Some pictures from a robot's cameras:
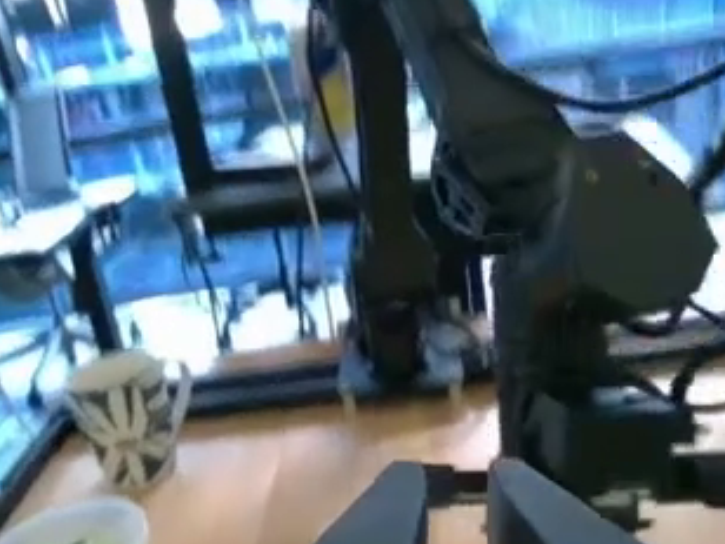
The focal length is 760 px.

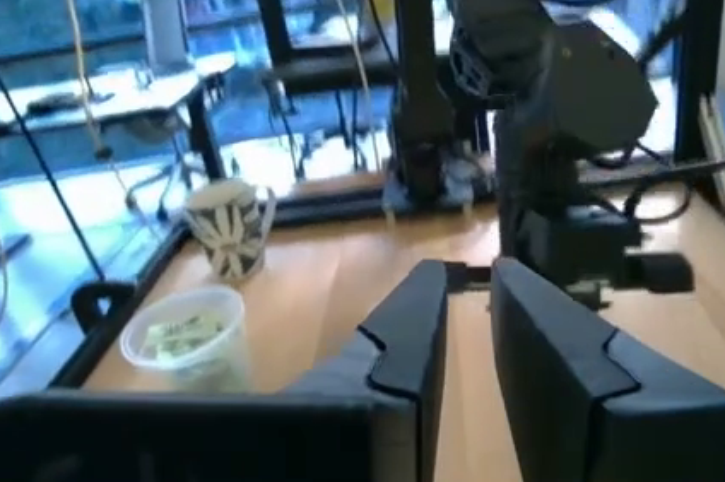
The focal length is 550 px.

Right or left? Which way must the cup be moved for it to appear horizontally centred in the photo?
Right
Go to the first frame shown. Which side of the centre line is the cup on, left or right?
Left
